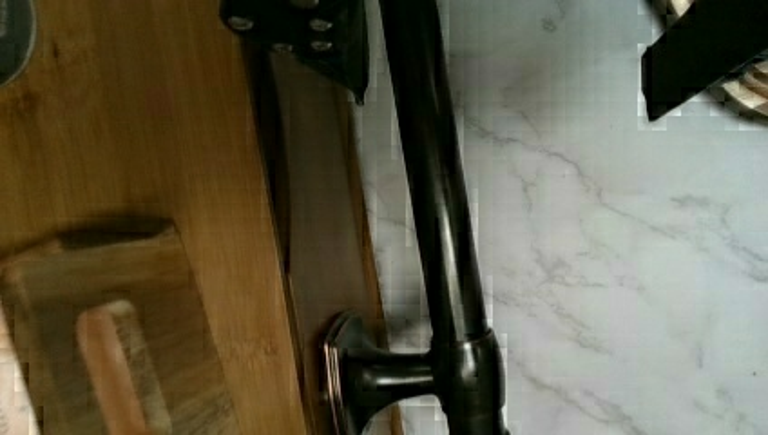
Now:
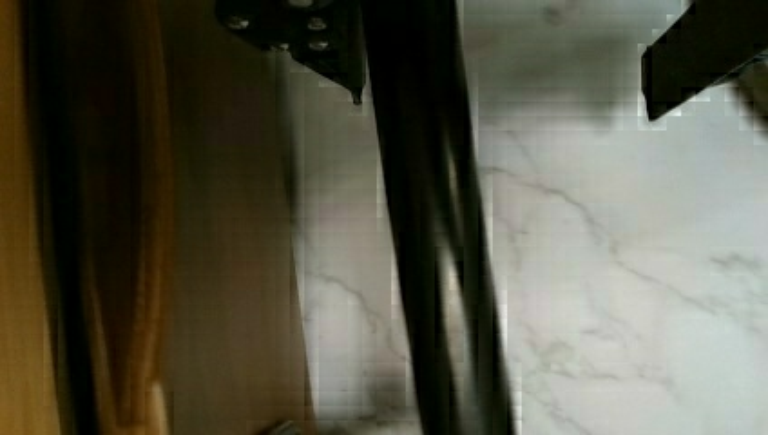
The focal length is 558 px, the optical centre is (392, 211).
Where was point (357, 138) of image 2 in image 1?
hidden
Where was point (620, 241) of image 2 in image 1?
[603, 189]
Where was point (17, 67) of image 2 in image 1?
[246, 114]
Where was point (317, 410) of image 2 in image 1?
[391, 313]
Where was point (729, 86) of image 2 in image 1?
hidden
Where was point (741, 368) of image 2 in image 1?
[695, 277]
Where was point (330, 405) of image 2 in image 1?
[400, 309]
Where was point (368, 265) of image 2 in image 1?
hidden
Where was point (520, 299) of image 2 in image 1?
[532, 233]
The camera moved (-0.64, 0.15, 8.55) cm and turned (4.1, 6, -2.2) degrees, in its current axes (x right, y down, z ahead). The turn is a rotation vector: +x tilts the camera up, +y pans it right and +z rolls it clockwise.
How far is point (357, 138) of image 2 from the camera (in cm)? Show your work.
In image 1: hidden, so can't triangulate
Depth by eye ≈ 20.6 cm
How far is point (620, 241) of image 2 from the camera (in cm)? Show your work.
In image 1: (603, 189)
Lens distortion: small
With the camera's turn undone = (603, 189) rotated by (-4.1, -6, 2.2) degrees = (538, 236)
Disparity in x = 538 - 620 = -82 px
Pixels from centre = 538 - 392 = 146 px
Depth = (focal length · move right - pixels from centre · move ahead) / disparity = (558 · (-0.64) - 146 · 8.55) / (-82) = (-357.12 - 1248.3) / (-82) = -1605.42 / (-82) = 19.6 cm
